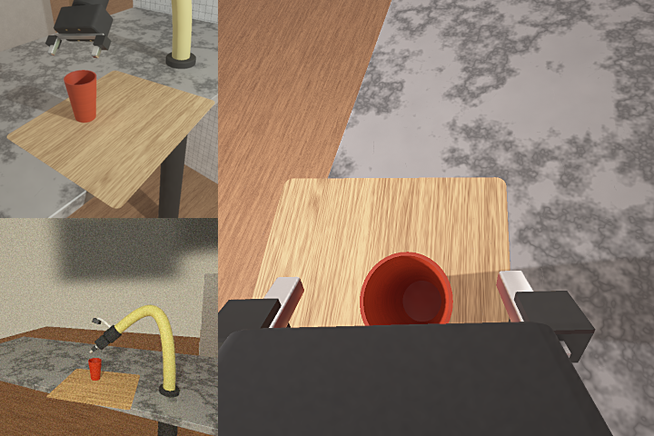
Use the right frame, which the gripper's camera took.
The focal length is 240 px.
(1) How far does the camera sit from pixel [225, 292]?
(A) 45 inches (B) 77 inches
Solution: A
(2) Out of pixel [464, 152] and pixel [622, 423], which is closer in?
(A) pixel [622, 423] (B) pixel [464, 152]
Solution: A
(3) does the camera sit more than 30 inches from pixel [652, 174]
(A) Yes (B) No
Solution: B
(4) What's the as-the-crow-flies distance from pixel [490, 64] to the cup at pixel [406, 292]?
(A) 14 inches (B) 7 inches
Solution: A
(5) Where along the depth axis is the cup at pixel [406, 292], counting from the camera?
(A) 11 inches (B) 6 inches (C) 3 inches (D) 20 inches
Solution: A
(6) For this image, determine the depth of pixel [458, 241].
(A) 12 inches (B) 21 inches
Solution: A
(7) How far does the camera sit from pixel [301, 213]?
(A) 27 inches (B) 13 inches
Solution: B
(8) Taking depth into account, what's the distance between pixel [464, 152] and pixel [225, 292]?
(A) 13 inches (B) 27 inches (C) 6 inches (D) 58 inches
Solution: D
